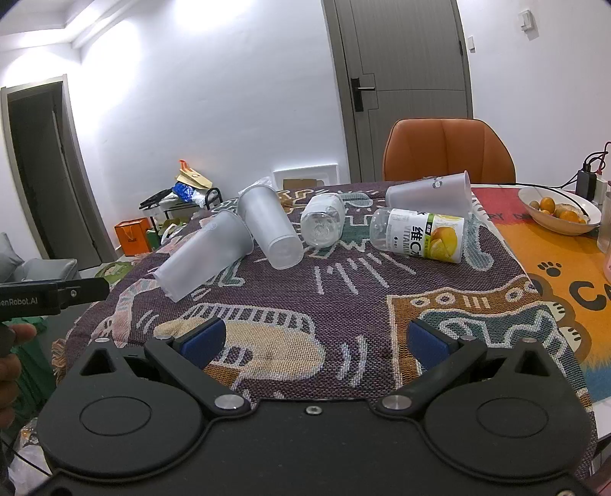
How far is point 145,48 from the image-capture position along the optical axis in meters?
1.539

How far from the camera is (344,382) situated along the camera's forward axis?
0.230 metres

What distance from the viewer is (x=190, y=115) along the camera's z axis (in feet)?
5.956

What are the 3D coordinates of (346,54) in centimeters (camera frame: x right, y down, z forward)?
(20.5, -126.1, 147.5)

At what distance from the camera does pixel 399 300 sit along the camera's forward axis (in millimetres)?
308

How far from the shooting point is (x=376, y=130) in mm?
1694

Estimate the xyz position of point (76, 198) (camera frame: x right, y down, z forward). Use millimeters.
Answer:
(-2346, -542, 2044)

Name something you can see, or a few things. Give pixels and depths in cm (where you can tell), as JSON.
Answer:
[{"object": "clear bottle", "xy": [322, 219]}, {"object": "orange chair", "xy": [446, 150], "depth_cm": 85.5}, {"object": "fruit bowl", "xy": [559, 211]}, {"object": "vitamin drink bottle", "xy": [420, 234], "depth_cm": 34.3}]

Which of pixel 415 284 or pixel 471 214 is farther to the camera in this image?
pixel 471 214

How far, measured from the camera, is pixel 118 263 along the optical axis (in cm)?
232.5

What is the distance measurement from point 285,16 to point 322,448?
6.863 ft

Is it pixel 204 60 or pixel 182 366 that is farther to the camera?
pixel 204 60

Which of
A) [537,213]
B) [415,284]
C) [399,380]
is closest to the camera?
[399,380]

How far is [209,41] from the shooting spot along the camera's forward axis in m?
1.509

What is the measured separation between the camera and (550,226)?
0.380 metres

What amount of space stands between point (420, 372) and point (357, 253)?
222mm

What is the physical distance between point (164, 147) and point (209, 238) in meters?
2.075

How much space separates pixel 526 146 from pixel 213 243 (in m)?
1.308
